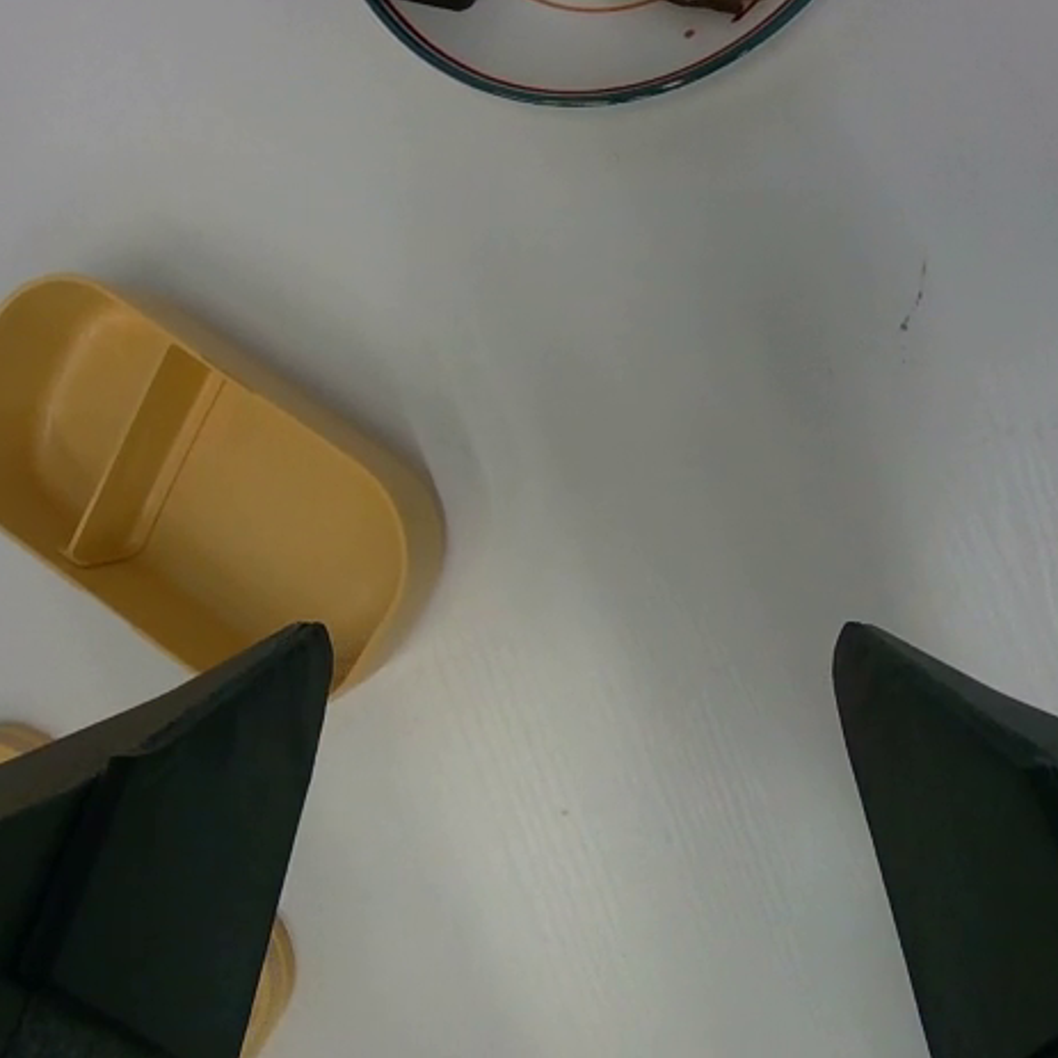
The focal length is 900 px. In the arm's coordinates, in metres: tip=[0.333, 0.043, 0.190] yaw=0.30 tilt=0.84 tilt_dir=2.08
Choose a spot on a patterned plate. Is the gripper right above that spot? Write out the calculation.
Patterned plate: at (547, 37)
Where the gripper would land: (698, 556)
Offset right in the picture ~ -0.050 m
Offset up in the picture ~ 0.183 m
Picture right, in the arm's axes = (cos(yaw), sin(yaw)) = (cos(0.30), sin(0.30)) = (0.955, 0.296)
Picture up, in the arm's axes = (-sin(yaw), cos(yaw)) = (-0.296, 0.955)
Move = offset right * picture right + offset up * picture up = -0.050 * (0.955, 0.296) + 0.183 * (-0.296, 0.955) = (-0.102, 0.160) m
Goal = tip + move = (0.333, 0.043) + (-0.102, 0.160) = (0.231, 0.203) m
Length of the move = sqrt((-0.102)**2 + 0.160**2) = 0.190 m
Lined up (within 0.02 m)? 0.190 >= 0.02, so no
